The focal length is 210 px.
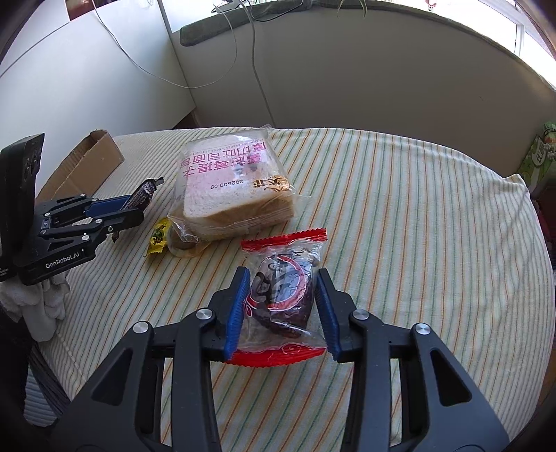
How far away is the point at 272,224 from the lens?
0.533ft

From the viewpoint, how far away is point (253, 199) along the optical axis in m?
0.137

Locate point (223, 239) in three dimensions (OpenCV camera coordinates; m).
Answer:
(-0.045, 0.016, 0.169)

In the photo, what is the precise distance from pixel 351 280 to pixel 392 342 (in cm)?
7.2

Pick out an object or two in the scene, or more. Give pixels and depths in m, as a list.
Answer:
- red-edged snack packet [283,296]: 0.097 m
- bread bag [236,195]: 0.136 m

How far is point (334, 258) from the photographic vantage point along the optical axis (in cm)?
14.5

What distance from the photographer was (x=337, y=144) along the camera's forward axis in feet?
0.694

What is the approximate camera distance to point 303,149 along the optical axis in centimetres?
21.8

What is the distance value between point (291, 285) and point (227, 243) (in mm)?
84

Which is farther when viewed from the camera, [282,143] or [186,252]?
[282,143]

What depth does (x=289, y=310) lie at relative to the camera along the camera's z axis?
94 mm

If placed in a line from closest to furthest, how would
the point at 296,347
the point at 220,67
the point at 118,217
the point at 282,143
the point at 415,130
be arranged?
1. the point at 296,347
2. the point at 118,217
3. the point at 282,143
4. the point at 415,130
5. the point at 220,67

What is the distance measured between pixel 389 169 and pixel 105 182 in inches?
16.11

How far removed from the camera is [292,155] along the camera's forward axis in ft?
0.707

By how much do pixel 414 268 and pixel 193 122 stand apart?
84.4 cm

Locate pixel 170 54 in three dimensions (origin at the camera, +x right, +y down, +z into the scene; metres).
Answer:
(-0.358, -0.544, 0.475)

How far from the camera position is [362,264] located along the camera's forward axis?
138 mm

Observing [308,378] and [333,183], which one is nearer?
[308,378]
